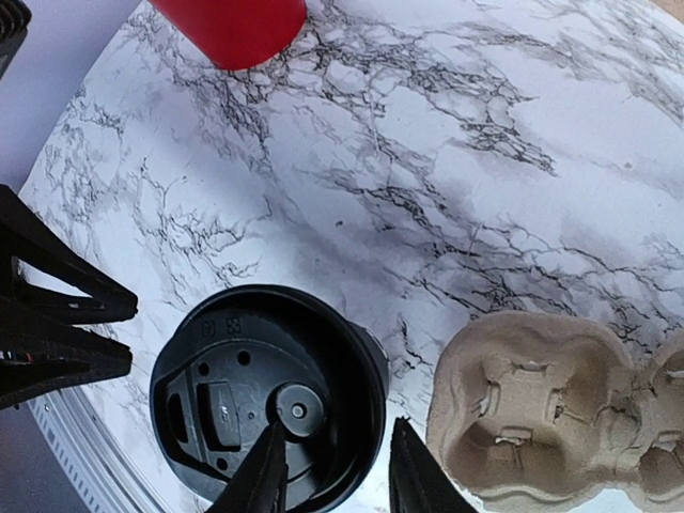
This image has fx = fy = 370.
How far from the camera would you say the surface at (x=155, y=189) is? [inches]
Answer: Approximately 11.8 in.
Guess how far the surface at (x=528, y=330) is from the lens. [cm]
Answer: Approximately 15.4 cm.
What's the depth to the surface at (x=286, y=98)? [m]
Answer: Approximately 0.270 m.
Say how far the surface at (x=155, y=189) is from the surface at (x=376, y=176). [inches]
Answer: Approximately 7.7 in.
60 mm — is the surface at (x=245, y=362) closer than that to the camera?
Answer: No.
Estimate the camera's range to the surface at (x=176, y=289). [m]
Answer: Approximately 0.272 m.
